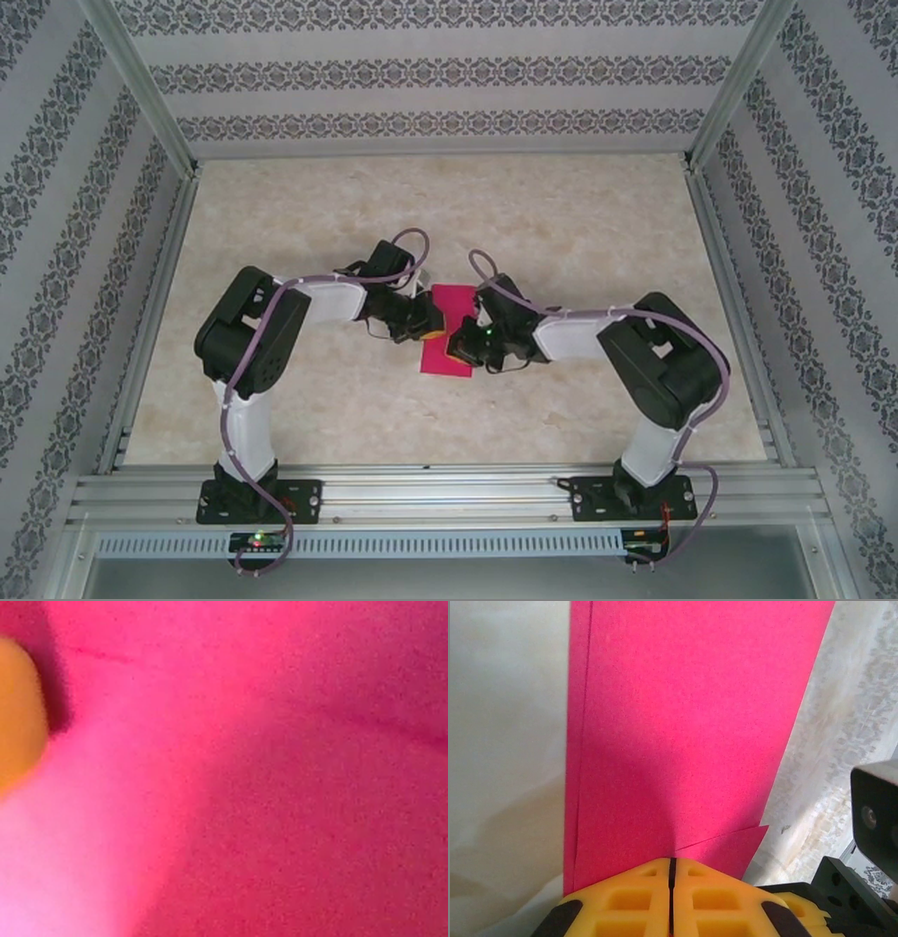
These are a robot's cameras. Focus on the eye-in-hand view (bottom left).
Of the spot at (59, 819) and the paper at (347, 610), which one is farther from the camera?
spot at (59, 819)
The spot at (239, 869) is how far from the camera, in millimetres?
74
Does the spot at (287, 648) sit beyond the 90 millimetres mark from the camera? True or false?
False.
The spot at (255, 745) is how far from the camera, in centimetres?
6.7
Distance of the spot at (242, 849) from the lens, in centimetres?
7.2
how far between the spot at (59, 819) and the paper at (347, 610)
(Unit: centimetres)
5.0
